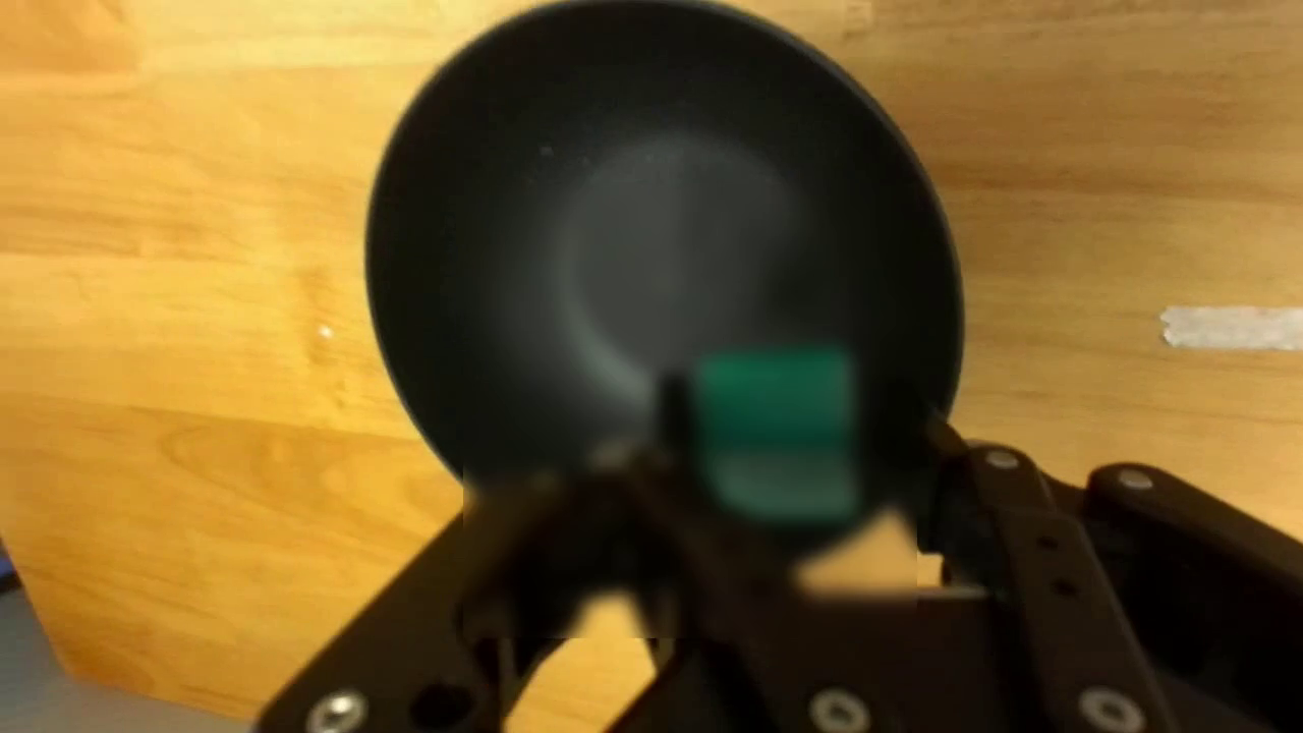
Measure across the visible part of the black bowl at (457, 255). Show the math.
True span ≈ 16.1 cm
Edges: (366, 267), (925, 179)
Apparent span = √((925 − 366)² + (267 − 179)²) = 566 px
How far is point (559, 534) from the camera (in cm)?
11.3
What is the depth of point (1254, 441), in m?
0.24
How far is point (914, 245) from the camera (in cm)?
20.0
